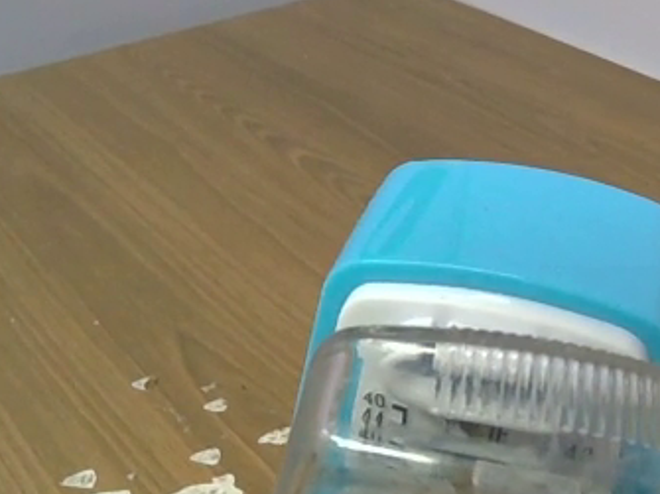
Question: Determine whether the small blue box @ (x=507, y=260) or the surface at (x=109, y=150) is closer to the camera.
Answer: the small blue box @ (x=507, y=260)

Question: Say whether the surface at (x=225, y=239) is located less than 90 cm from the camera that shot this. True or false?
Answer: true

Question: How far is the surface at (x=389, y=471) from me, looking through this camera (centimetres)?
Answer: 6.4 cm

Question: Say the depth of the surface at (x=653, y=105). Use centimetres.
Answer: 55.5 cm

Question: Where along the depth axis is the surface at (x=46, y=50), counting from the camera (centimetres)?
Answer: 66.3 cm

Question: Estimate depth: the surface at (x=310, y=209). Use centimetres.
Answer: 45.0 cm

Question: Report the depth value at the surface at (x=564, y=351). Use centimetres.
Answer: 6.4 cm

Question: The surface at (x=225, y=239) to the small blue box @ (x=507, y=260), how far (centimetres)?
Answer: 36.3 cm

